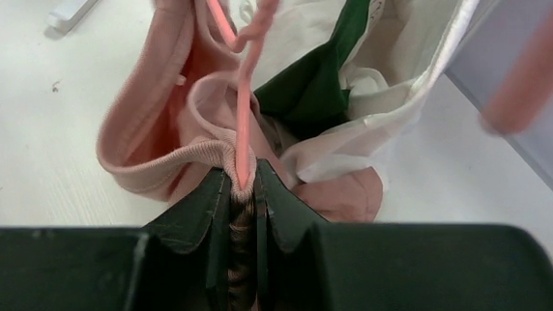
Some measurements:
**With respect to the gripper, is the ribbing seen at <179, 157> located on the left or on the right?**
I'd say left.

